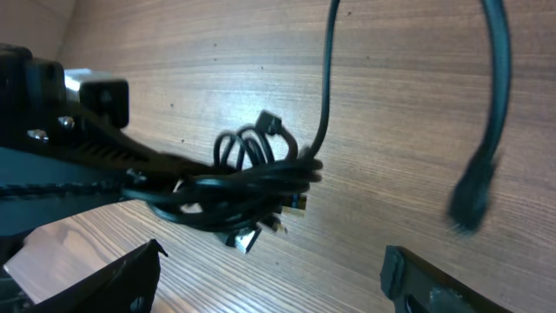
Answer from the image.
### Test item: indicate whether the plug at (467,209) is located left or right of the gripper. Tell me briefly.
Relative to the gripper, the plug at (467,209) is on the right.

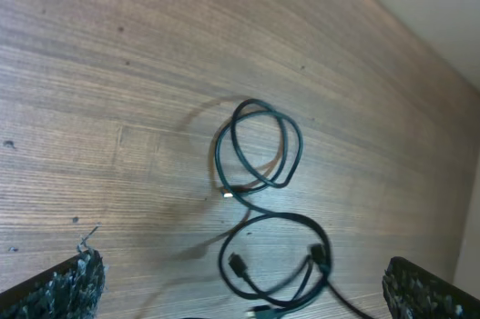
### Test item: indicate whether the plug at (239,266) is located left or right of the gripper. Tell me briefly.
Relative to the gripper, the plug at (239,266) is on the left.

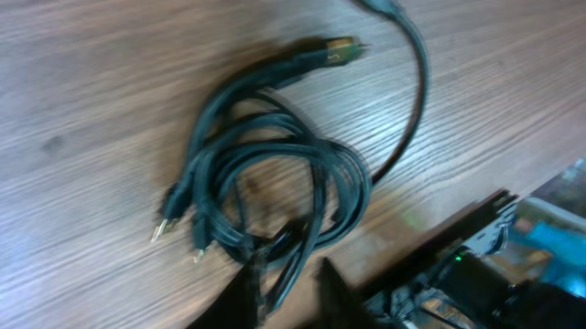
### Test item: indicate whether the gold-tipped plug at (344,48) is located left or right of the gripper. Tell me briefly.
Relative to the gripper, the gold-tipped plug at (344,48) is on the right.

